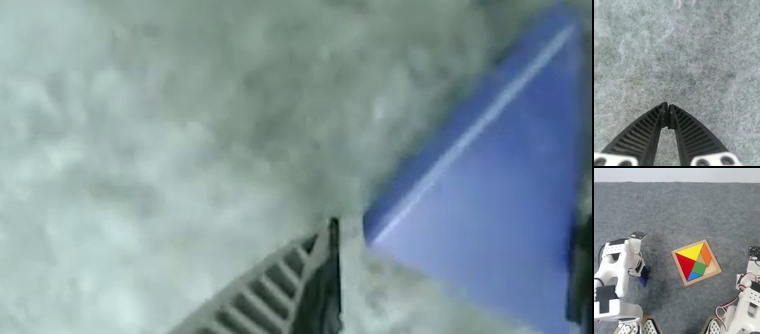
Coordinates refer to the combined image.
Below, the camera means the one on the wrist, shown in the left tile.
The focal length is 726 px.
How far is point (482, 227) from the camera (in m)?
0.12
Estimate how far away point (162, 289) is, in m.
0.13
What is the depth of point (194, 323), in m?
0.10
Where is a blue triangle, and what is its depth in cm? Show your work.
Location: (486, 188)
Opposite edges: (396, 169), (581, 178)
Span in the image = √((581 - 396)² + (178 - 169)²) = 185 px
Actual span ≈ 2.9 cm
Depth = focal length × actual span / span in the image = 726 × 2.9 / 185 = 11.4 cm
